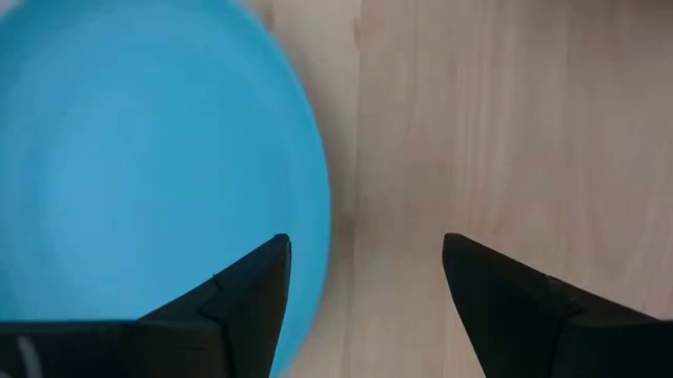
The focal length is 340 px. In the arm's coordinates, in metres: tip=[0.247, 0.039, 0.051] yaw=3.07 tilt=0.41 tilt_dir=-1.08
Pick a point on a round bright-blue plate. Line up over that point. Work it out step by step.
Round bright-blue plate: pixel (164, 168)
Where the gripper would land: (388, 228)
Gap right in the picture ≈ -0.128 m
Gap up in the picture ≈ 0.032 m
Picture right, in the arm's axes = (cos(yaw), sin(yaw)) = (cos(3.07), sin(3.07)) = (-0.997, 0.072)
Picture up, in the arm's axes = (-sin(yaw), cos(yaw)) = (-0.072, -0.997)
Move = gap right × picture right + gap up × picture up = -0.128 × (-0.997, 0.072) + 0.032 × (-0.072, -0.997) = (0.125, -0.041) m
Goal = tip + move = (0.247, 0.039) + (0.125, -0.041) = (0.372, -0.002) m
Distance to move = √(0.125² + (-0.041)²) = 0.132 m
Lined up to begin with (within 0.02 m)? 0.132 ≥ 0.02, so no
